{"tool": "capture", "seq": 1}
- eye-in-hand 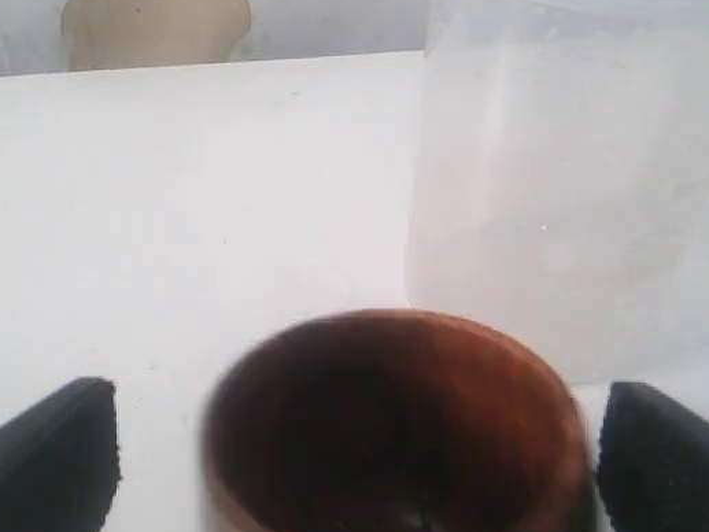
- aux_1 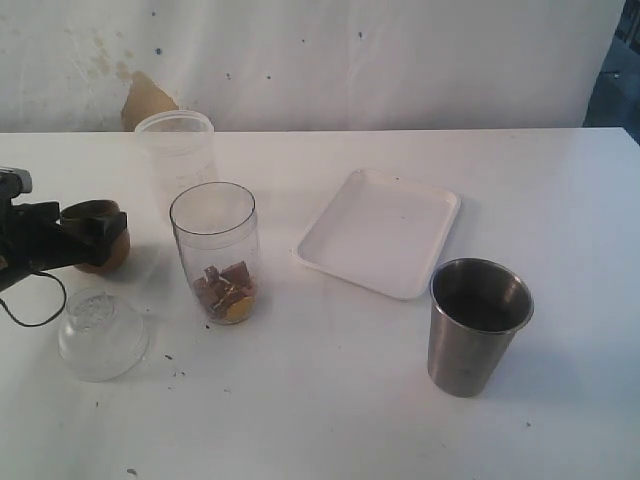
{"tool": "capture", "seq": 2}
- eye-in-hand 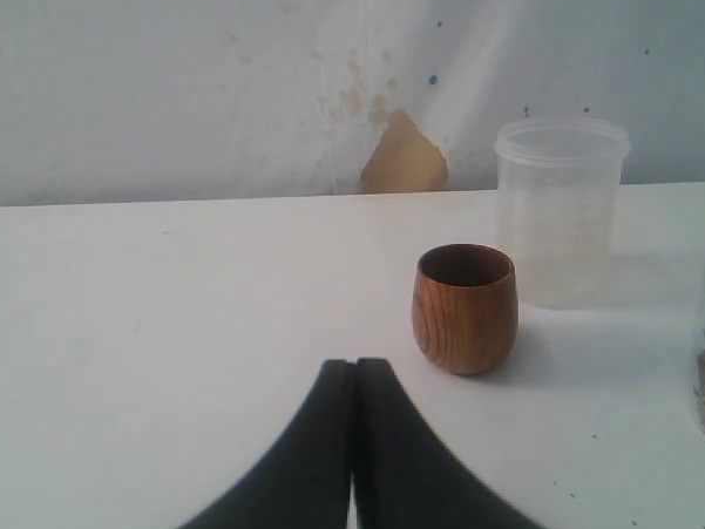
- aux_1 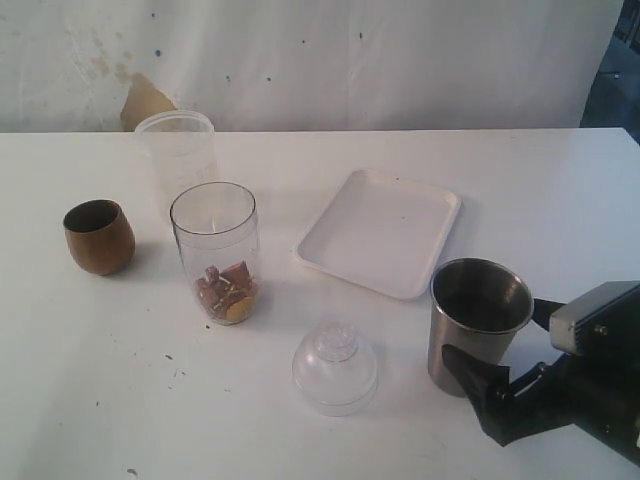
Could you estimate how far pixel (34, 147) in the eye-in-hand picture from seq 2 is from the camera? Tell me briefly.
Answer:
About 30.7 inches.
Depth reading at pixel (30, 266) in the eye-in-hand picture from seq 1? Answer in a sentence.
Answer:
Pixel (30, 266) in the eye-in-hand picture from seq 1 sits about 10.9 inches away.
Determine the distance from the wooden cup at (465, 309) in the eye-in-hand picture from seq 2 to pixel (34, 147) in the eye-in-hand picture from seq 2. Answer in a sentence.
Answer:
That's roughly 26.3 inches.
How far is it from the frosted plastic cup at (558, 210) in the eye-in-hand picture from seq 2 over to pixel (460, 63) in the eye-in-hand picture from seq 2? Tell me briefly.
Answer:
Estimated: 13.1 inches.
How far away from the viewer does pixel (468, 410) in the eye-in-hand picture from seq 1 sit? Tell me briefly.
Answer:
Looks like 5.9 inches.
